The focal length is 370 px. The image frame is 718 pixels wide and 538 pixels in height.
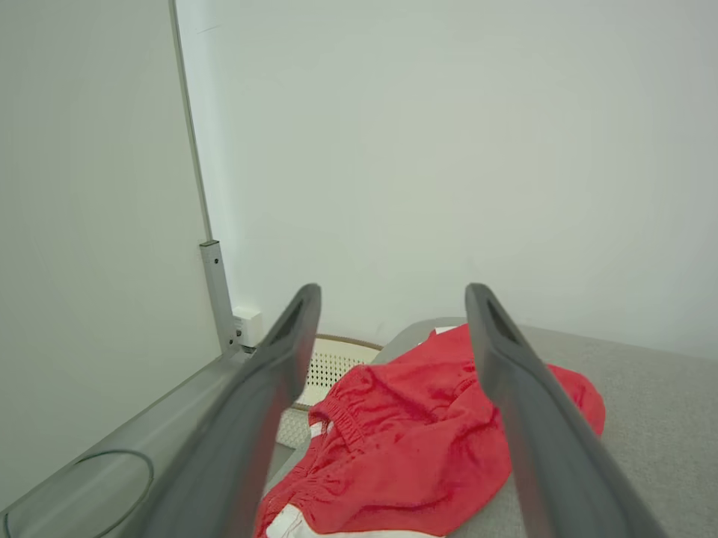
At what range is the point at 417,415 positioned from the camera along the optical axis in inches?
12.17

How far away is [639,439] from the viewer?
0.884ft

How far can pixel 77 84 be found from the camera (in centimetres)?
56.7

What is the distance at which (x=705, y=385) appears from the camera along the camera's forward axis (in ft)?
1.043

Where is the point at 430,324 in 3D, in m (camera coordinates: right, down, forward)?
(0.107, 0.083, 0.542)

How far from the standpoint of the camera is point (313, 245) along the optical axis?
0.784 m

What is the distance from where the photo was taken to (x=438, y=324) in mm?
538

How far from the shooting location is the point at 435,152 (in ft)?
2.006

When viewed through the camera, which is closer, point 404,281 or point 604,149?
point 604,149

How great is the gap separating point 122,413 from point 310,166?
0.599 meters

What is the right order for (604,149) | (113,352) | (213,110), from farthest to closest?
1. (213,110)
2. (113,352)
3. (604,149)

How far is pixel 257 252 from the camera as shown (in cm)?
86.2

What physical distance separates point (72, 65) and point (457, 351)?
0.694 meters

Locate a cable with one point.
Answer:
(151, 469)

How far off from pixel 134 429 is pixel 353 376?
2.106ft

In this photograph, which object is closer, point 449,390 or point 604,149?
point 449,390

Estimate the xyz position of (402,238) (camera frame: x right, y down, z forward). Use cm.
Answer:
(8.1, -5.7, 68.5)

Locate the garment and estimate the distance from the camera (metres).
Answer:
(418, 440), 0.261 metres

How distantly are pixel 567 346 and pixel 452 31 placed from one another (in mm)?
490
